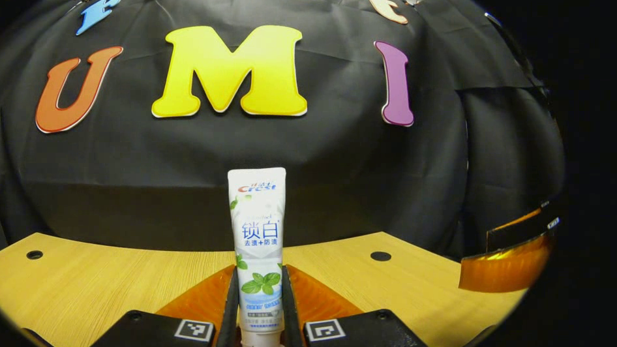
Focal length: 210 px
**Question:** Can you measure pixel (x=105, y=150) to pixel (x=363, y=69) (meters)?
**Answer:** 0.710

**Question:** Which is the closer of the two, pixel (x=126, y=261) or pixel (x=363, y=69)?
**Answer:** pixel (x=126, y=261)

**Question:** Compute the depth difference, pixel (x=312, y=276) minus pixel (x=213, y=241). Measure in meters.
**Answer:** -0.059

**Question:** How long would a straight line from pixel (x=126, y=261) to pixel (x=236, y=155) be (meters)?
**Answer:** 0.369

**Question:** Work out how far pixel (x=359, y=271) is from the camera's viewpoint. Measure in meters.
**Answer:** 0.392

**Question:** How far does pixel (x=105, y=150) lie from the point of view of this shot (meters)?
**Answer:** 0.297

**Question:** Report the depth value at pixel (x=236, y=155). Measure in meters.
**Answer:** 0.424

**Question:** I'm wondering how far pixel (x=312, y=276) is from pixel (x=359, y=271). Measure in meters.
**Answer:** 0.106

